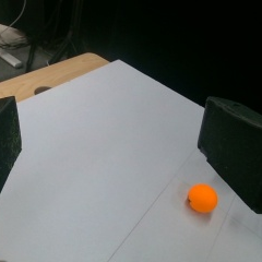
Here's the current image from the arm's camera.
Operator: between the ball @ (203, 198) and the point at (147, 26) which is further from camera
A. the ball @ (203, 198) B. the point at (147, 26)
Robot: B. the point at (147, 26)
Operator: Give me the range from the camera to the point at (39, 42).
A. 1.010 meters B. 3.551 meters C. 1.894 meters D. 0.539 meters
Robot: C. 1.894 meters
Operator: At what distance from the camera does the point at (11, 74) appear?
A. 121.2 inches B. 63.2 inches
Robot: B. 63.2 inches
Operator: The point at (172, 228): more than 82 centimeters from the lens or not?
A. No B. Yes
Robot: A. No
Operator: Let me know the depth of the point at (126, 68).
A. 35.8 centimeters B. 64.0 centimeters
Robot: B. 64.0 centimeters
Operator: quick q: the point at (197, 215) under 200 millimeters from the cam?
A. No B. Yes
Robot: A. No
